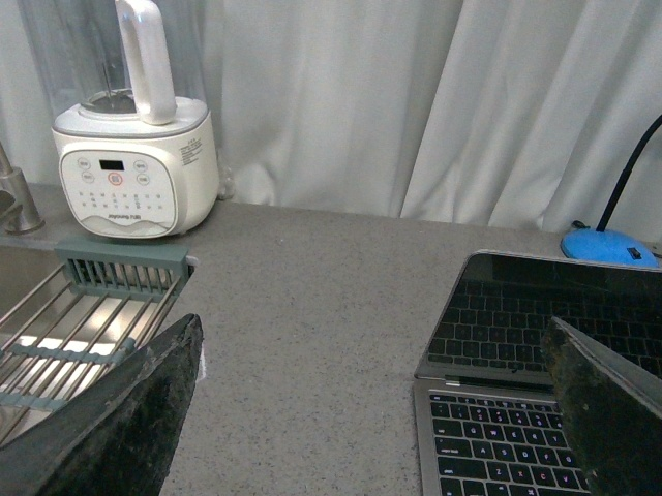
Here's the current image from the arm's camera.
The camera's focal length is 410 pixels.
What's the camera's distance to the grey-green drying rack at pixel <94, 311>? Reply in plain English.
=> In camera coordinates, the grey-green drying rack at pixel <94, 311> has a depth of 23.5 inches.
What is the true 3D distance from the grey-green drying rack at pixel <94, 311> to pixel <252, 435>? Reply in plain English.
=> The grey-green drying rack at pixel <94, 311> and pixel <252, 435> are 14.1 inches apart.
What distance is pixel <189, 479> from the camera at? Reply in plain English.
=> From where the picture was taken, pixel <189, 479> is about 13.4 inches away.
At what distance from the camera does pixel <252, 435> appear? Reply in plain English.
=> The camera sees pixel <252, 435> at a depth of 14.9 inches.
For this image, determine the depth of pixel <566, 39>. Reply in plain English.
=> The distance from the camera to pixel <566, 39> is 22.2 inches.
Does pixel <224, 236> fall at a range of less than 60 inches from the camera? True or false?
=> true
